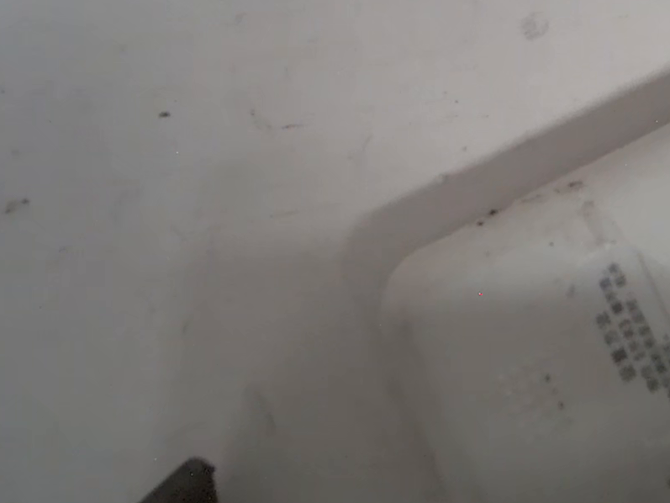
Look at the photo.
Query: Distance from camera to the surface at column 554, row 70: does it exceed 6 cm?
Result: yes
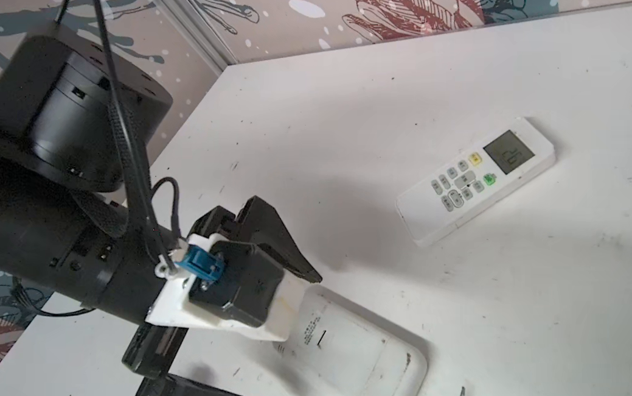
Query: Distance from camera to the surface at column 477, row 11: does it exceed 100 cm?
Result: no
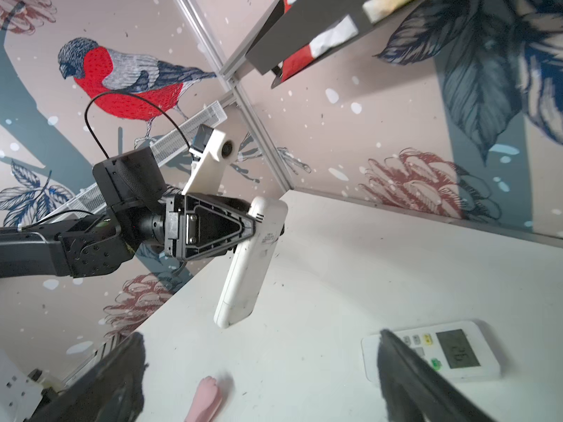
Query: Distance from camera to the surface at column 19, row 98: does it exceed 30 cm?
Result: yes
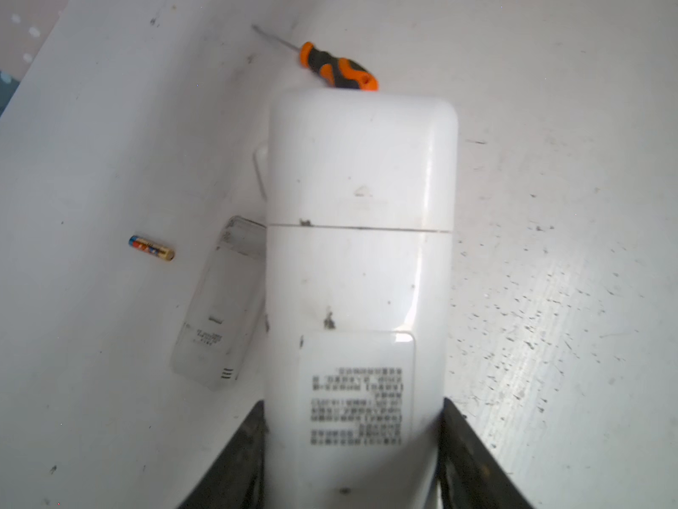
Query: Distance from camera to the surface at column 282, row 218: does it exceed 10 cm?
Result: no
